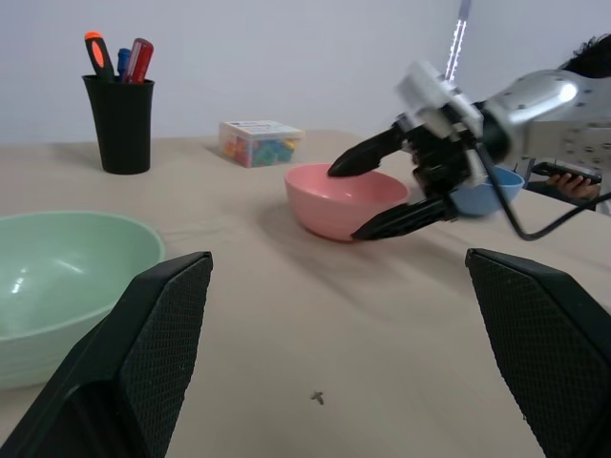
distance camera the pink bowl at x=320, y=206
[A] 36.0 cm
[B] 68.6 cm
A

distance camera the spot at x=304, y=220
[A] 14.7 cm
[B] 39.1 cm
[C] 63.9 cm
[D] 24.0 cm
B

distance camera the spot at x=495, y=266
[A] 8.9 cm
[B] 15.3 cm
A

